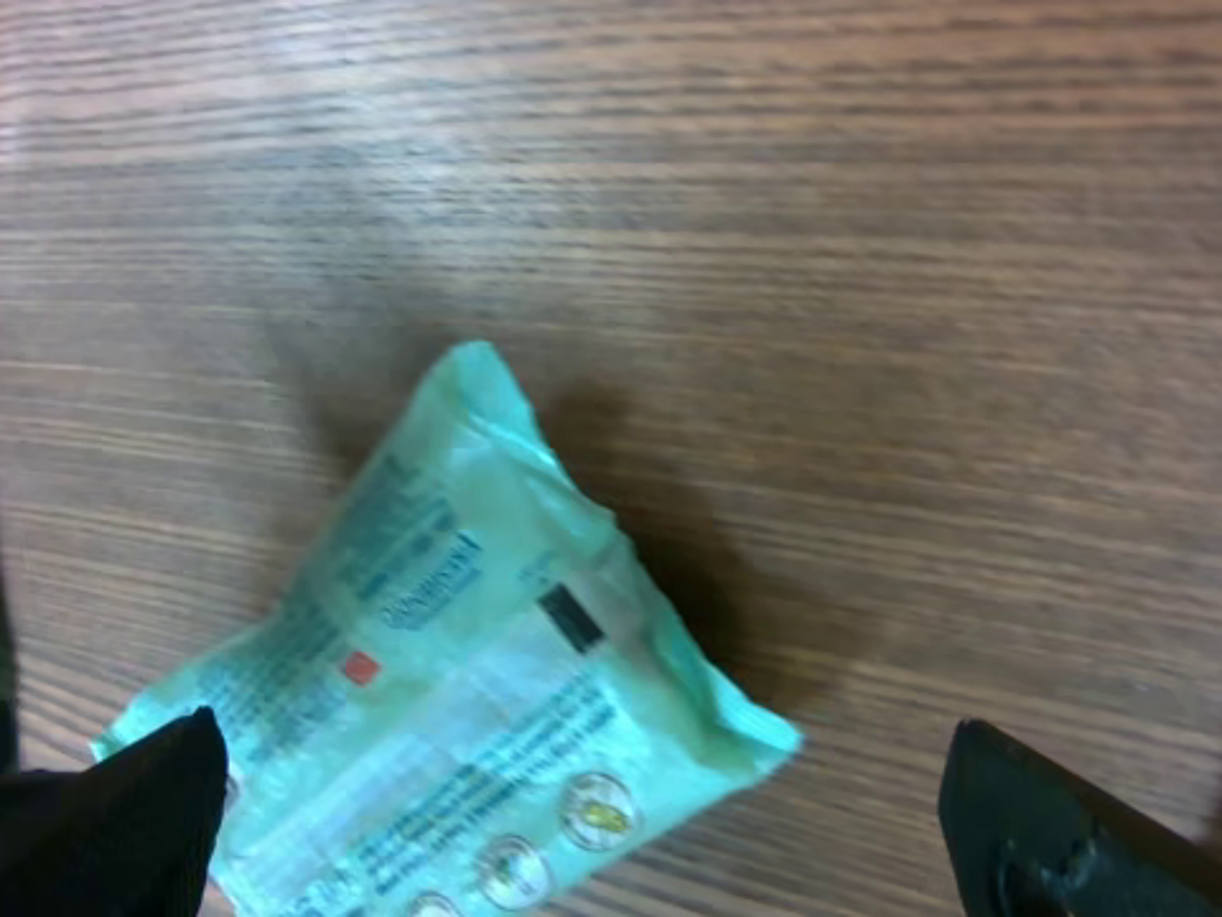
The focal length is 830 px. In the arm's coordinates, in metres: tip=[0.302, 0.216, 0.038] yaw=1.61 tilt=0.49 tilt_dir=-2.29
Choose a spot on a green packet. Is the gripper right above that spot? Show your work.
Green packet: at (484, 722)
Going straight down, the gripper lands at: (652, 677)
Error right in the image ≈ -0.025 m
Error up in the image ≈ -0.009 m
Image right, in the arm's axes = (cos(yaw), sin(yaw)) = (cos(1.61), sin(1.61)) = (-0.039, 0.999)
Image up, in the arm's axes = (-sin(yaw), cos(yaw)) = (-0.999, -0.039)
Move = error right * image right + error up * image up = -0.025 * (-0.039, 0.999) + (-0.009) * (-0.999, -0.039) = (0.010, -0.025) m
Goal = tip + move = (0.302, 0.216) + (0.010, -0.025) = (0.312, 0.191) m
Length of the move = sqrt(0.010^2 + (-0.025)^2) = 0.027 m
Lined up (within 0.02 m)? 0.027 >= 0.02, so no
